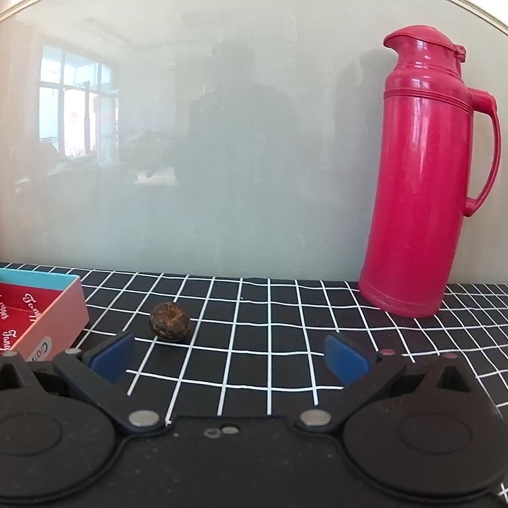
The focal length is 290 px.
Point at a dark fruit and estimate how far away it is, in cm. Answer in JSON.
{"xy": [169, 321], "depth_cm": 28.0}
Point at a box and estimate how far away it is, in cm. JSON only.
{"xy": [17, 299], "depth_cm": 30.0}
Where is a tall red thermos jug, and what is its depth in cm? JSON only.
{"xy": [423, 203], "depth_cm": 28.4}
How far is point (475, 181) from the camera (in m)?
0.35
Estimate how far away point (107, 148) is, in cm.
39.9
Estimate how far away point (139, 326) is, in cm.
30.6
